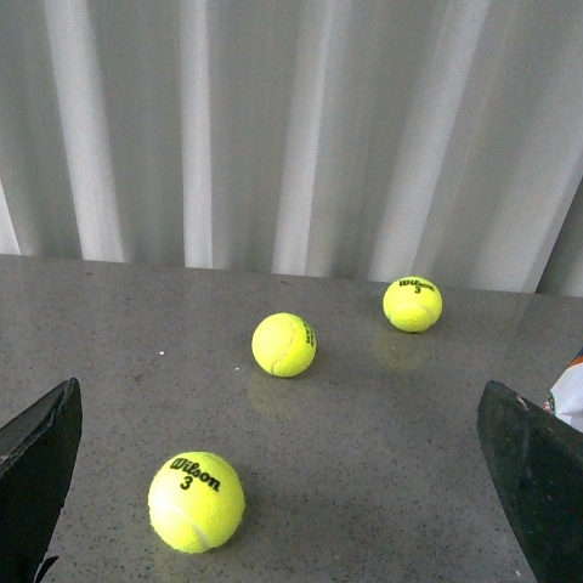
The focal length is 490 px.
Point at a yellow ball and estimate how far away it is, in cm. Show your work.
Location: (196, 494)
Opposite edges: (188, 453), (204, 550)
Size in pixels = sqrt((204 - 188)^2 + (550 - 453)^2) = 98 px
True size: about 6.4 cm
Distance from the camera = focal length * true size / size in pixels = 490 * 6.4 / 98 = 32.0 cm
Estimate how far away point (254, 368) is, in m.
0.529
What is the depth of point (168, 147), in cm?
64.5
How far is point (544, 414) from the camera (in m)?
0.086
